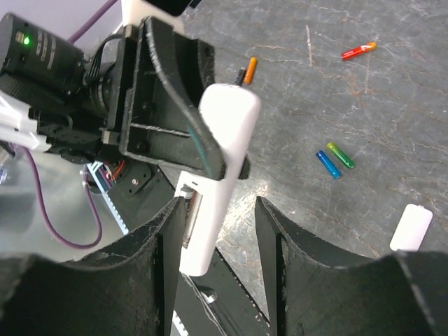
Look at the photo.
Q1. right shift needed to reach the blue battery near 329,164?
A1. Yes.

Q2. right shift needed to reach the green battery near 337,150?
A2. Yes.

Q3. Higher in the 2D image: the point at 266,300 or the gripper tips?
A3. The gripper tips.

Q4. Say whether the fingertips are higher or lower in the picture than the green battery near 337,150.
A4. Lower.

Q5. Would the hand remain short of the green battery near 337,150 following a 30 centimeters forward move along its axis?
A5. No.

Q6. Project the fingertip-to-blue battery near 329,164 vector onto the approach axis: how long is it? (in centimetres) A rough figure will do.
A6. 15

